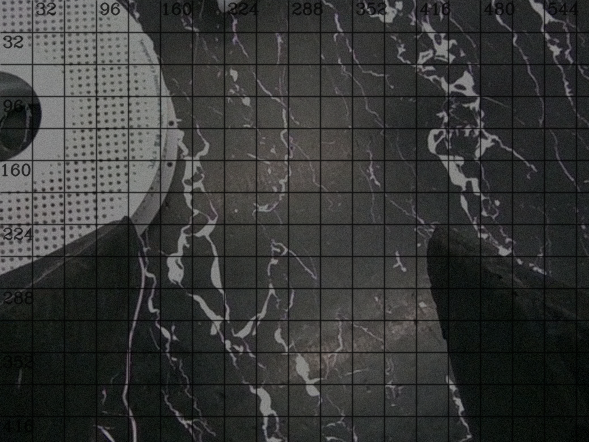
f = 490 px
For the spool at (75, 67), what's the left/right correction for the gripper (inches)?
4.8 left
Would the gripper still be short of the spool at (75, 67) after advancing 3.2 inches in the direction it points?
yes
